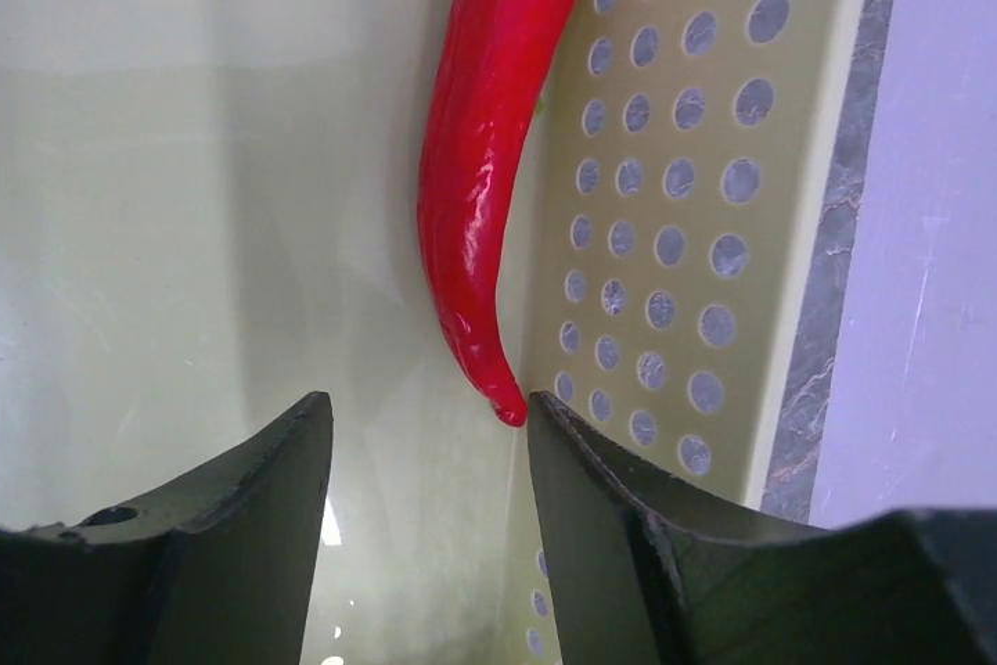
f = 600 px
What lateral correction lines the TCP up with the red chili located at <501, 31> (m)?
0.016 m to the right
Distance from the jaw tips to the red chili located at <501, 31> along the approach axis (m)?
~0.054 m
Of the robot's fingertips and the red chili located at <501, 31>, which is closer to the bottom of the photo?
the robot's fingertips
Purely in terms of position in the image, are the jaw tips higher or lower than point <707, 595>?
higher
